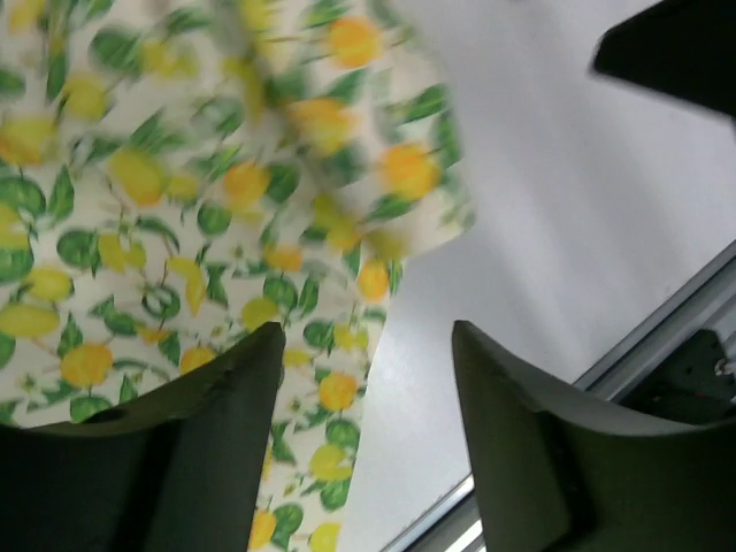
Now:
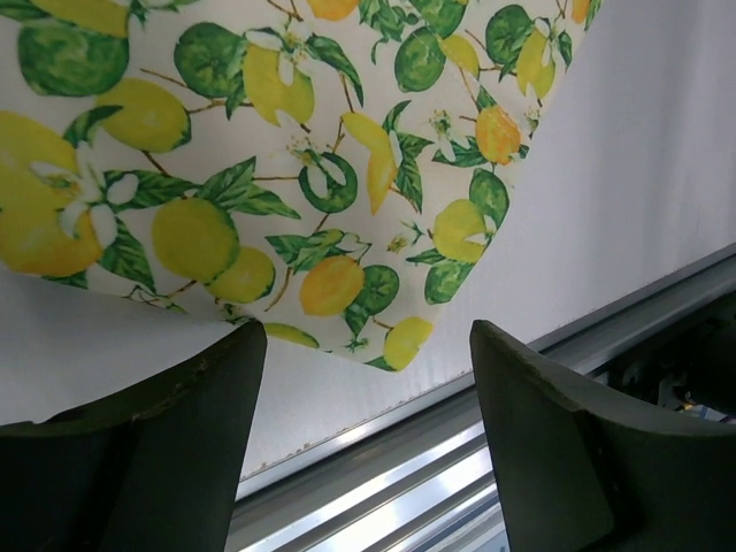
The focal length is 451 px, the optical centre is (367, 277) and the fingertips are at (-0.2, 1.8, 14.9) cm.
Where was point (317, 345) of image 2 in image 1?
out of view
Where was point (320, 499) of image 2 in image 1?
out of view
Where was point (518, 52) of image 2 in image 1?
[333, 334]
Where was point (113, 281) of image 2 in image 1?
out of view
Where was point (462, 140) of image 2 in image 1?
[312, 408]
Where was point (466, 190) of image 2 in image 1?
[324, 438]
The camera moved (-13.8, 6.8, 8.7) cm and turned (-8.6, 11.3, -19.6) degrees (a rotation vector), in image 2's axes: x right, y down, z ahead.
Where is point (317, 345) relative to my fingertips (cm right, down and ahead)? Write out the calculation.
Same point in image 1: out of view, so can't triangulate
Estimated depth ~ 16.9 cm
Right of the camera = (x - centre x) * depth / focal length = (317 - 367) * 16.9 / 451 = -1.9 cm
Down from the camera = (y - centre y) * depth / focal length = (345 - 277) * 16.9 / 451 = 2.5 cm
Offset = (right, down, depth) - fingertips = (-1.9, 2.5, 16.9) - (-0.2, 1.8, 14.9) = (-1.7, 0.7, 2.0) cm
Would closing now pinch that exact spot? no
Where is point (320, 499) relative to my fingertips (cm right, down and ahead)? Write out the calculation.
Same point in image 1: out of view, so can't triangulate
Estimated depth ~ 19.6 cm
Right of the camera ~ -2.0 cm
Down from the camera ~ 9.8 cm
Offset = (right, down, depth) - fingertips = (-2.0, 9.8, 19.6) - (-0.2, 1.8, 14.9) = (-1.8, 8.0, 4.7) cm
Would closing now pinch that exact spot? no
